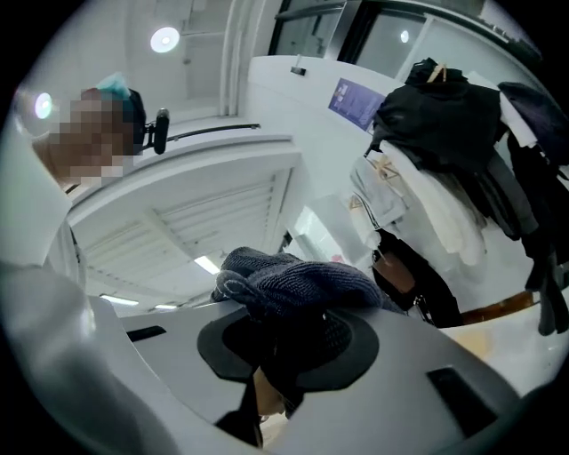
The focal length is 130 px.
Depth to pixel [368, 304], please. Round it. about 8 cm
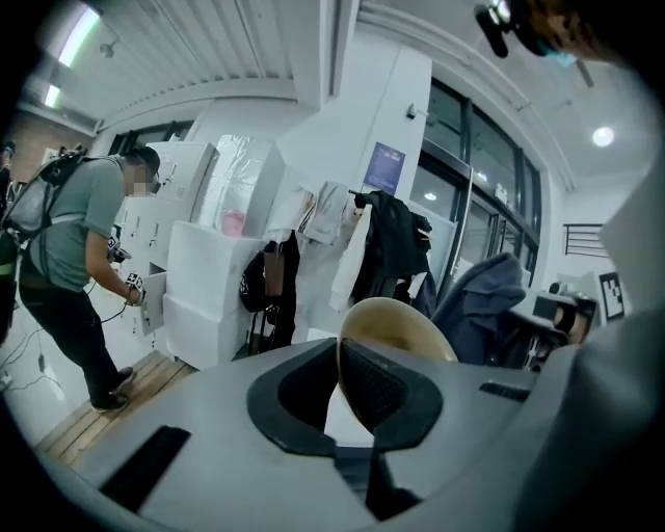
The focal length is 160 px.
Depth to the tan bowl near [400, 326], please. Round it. about 14 cm
